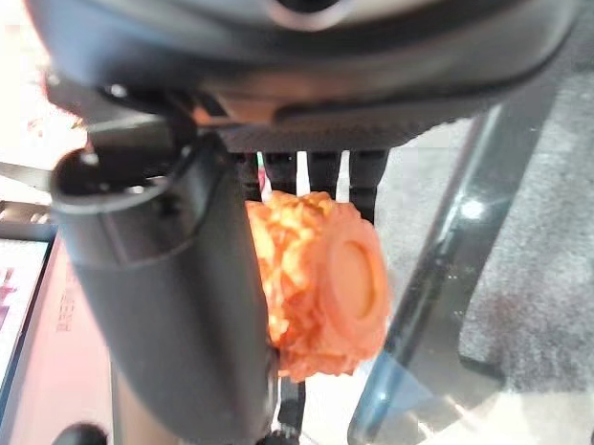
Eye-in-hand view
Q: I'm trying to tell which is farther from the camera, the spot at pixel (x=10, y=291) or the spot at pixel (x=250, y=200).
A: The spot at pixel (x=10, y=291).
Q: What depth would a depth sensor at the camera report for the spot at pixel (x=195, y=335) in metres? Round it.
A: 0.05 meters.
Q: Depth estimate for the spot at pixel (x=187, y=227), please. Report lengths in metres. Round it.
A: 0.04 meters.
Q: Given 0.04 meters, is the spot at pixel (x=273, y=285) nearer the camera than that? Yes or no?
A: No.
